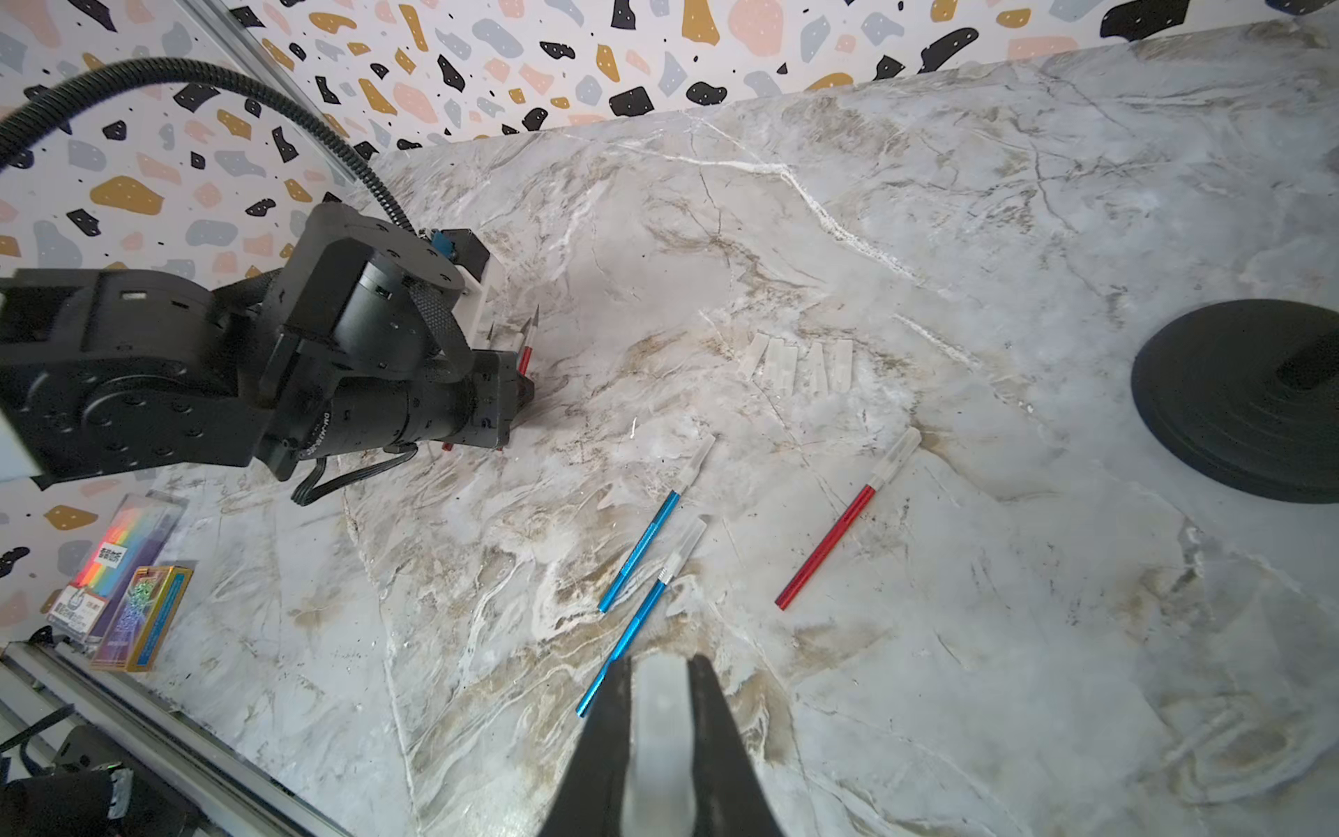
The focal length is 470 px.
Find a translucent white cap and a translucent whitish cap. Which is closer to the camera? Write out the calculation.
Translucent white cap: pixel (690, 469), depth: about 35.1 cm
Translucent whitish cap: pixel (909, 443), depth: about 30.8 cm
Comparison: 30.8 < 35.1
Closer: translucent whitish cap
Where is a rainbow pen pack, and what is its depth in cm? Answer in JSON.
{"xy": [146, 515], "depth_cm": 52.6}
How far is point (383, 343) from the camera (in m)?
0.24
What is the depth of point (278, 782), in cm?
35.9
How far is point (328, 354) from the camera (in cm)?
22.9
